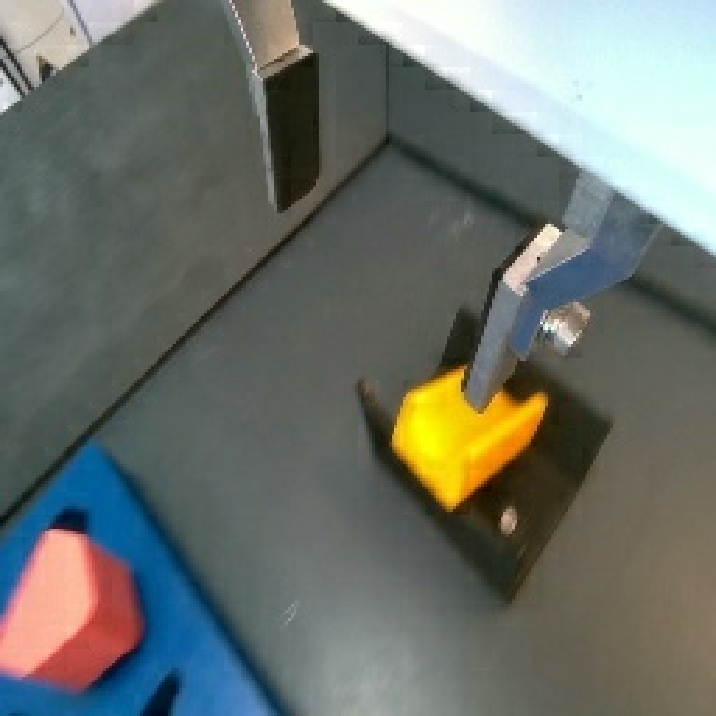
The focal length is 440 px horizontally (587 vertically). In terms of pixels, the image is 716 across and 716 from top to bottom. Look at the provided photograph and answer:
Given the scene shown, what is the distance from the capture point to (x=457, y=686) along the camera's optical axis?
0.848ft

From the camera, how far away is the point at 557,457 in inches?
11.66

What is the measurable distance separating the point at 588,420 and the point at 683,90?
0.255 m

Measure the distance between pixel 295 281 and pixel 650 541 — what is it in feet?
1.084

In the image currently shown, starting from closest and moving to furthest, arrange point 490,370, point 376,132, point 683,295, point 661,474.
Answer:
point 490,370 → point 661,474 → point 683,295 → point 376,132

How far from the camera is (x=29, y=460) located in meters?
0.385

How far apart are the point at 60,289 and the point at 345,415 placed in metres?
0.272

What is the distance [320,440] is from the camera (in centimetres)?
35.3

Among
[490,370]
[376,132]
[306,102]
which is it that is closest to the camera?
[490,370]

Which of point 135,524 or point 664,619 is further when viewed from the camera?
point 135,524

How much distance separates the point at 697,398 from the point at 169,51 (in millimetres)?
497

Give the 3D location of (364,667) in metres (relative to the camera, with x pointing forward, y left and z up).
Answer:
(0.274, -0.010, -0.144)

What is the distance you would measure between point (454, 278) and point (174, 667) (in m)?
0.311

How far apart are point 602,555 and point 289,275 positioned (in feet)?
1.055

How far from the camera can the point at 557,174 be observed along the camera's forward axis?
38.5 cm

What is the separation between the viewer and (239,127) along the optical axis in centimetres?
44.2

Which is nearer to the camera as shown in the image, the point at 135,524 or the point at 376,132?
the point at 135,524

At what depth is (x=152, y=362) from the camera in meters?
0.420

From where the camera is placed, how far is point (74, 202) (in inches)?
15.50

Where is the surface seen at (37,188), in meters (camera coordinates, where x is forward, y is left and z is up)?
(0.384, 0.276, 0.115)

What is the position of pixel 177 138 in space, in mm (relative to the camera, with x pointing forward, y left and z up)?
(422, 167, 162)

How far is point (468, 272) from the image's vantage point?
1.311 feet
